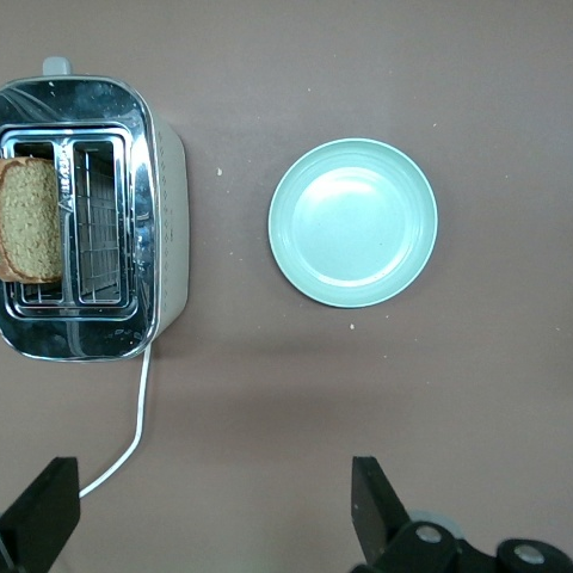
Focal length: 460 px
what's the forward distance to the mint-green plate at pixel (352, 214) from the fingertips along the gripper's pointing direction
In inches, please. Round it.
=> 16 in
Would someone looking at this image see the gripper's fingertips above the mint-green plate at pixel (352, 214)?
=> no
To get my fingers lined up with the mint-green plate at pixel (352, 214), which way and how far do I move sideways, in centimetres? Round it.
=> 14 cm to the right
